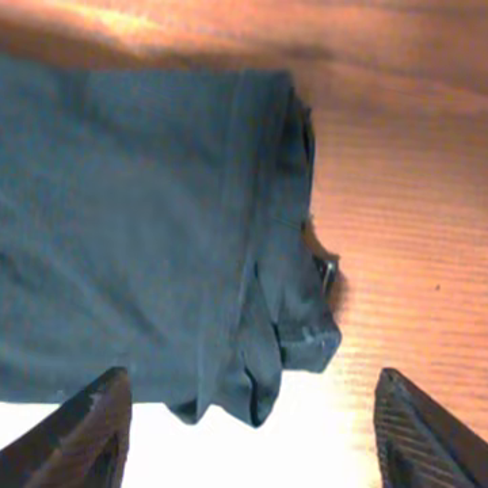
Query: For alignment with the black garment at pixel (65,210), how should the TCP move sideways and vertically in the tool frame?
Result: Translate 7.2 cm left and 1.2 cm up.
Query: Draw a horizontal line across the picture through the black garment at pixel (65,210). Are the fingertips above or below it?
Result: The fingertips appear below the black garment at pixel (65,210) in the picture.
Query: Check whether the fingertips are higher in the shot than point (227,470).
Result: Yes.
